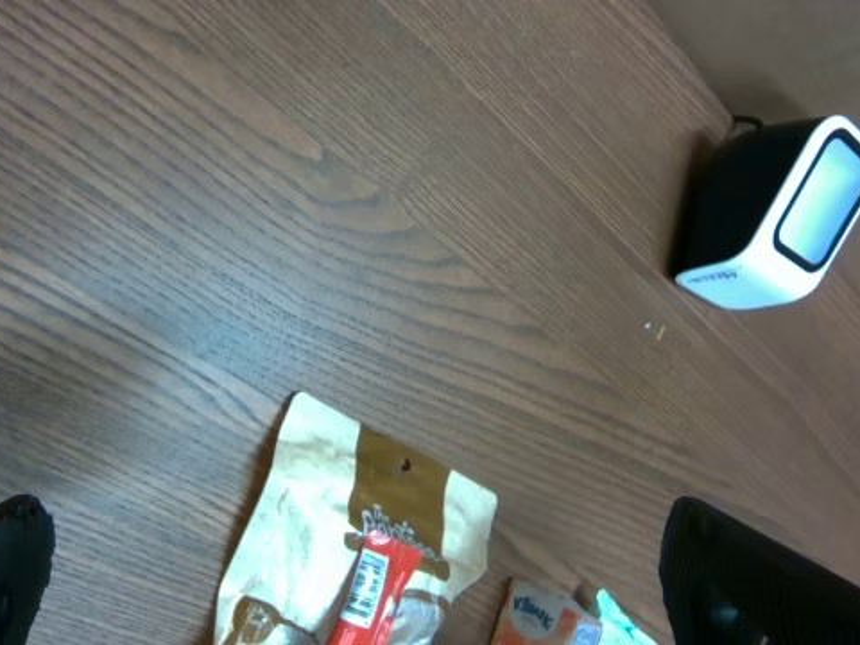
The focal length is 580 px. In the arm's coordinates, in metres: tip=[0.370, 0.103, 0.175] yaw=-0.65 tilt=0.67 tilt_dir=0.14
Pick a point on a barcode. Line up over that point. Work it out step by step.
Barcode: at (361, 606)
Spot straight below the gripper: (145, 397)
Error right in the picture ≈ 0.090 m
Error up in the picture ≈ -0.097 m
Picture right, in the arm's axes = (cos(yaw), sin(yaw)) = (cos(-0.65), sin(-0.65)) = (0.796, -0.605)
Picture up, in the arm's axes = (-sin(yaw), cos(yaw)) = (0.605, 0.796)
Move = error right × picture right + error up × picture up = 0.090 × (0.796, -0.605) + (-0.097) × (0.605, 0.796) = (0.013, -0.132) m
Target = tip + move = (0.370, 0.103) + (0.013, -0.132) = (0.383, -0.029) m
Length of the move = √(0.013² + (-0.132)²) = 0.133 m
Lined up to begin with (within 0.02 m)? 0.133 ≥ 0.02, so no
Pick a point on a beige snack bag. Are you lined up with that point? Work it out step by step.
Beige snack bag: at (353, 484)
Spot straight below the gripper: (145, 397)
Error right in the picture ≈ 0.096 m
Error up in the picture ≈ -0.045 m
Picture right, in the arm's axes = (cos(yaw), sin(yaw)) = (cos(-0.65), sin(-0.65)) = (0.796, -0.605)
Picture up, in the arm's axes = (-sin(yaw), cos(yaw)) = (0.605, 0.796)
Move = error right × picture right + error up × picture up = 0.096 × (0.796, -0.605) + (-0.045) × (0.605, 0.796) = (0.049, -0.094) m
Target = tip + move = (0.370, 0.103) + (0.049, -0.094) = (0.419, 0.009) m
Length of the move = √(0.049² + (-0.094)²) = 0.106 m
Lined up (within 0.02 m)? 0.106 ≥ 0.02, so no
